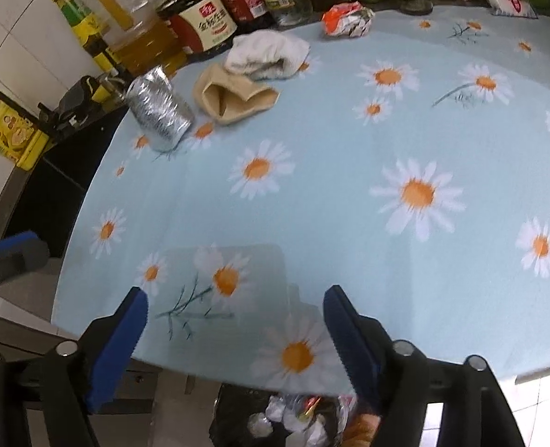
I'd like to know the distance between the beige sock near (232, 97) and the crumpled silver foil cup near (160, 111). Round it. Approximately 8 cm
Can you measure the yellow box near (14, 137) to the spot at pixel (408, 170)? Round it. Approximately 83 cm
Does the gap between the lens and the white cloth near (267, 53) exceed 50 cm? No
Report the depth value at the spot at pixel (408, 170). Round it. Approximately 19 cm
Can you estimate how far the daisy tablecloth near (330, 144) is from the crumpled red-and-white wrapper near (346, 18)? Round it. Approximately 18 cm
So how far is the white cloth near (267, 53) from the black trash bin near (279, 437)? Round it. Approximately 64 cm
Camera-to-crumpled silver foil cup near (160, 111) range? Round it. Approximately 26 cm
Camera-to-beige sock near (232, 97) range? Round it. Approximately 25 cm
